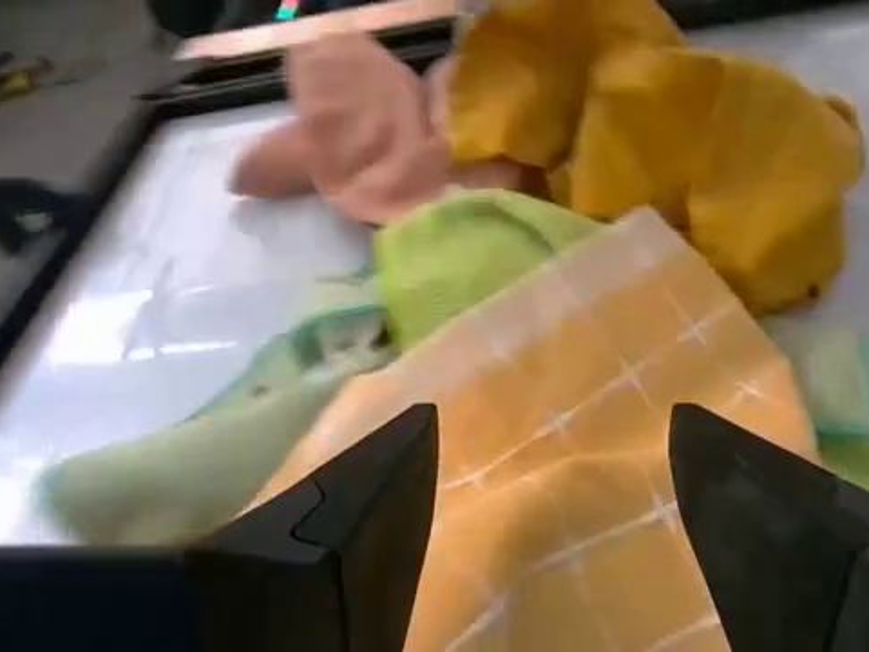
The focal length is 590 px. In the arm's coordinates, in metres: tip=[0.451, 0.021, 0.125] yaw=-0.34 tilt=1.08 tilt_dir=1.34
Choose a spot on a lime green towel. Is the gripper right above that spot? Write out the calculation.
Lime green towel: at (480, 236)
Going straight down, the gripper lands at: (597, 582)
Offset right in the picture: about -0.037 m
Offset up in the picture: about 0.147 m
Picture right, in the arm's axes = (cos(yaw), sin(yaw)) = (cos(-0.34), sin(-0.34)) = (0.943, -0.333)
Picture up, in the arm's axes = (-sin(yaw), cos(yaw)) = (0.333, 0.943)
Move = offset right * picture right + offset up * picture up = -0.037 * (0.943, -0.333) + 0.147 * (0.333, 0.943) = (0.014, 0.151) m
Goal = tip + move = (0.451, 0.021) + (0.014, 0.151) = (0.465, 0.172) m
Distance to move = sqrt(0.014^2 + 0.151^2) = 0.152 m
Lined up (within 0.02 m)? 0.152 >= 0.02, so no
